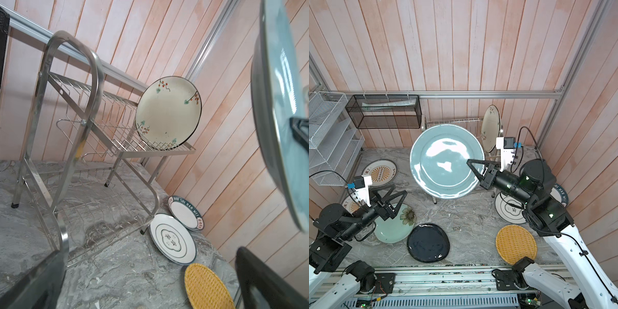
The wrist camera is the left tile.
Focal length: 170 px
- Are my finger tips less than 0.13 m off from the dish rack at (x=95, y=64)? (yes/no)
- no
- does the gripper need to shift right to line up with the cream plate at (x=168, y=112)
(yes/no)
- yes
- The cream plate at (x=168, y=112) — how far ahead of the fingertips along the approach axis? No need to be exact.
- Roughly 0.44 m ahead of the tips.
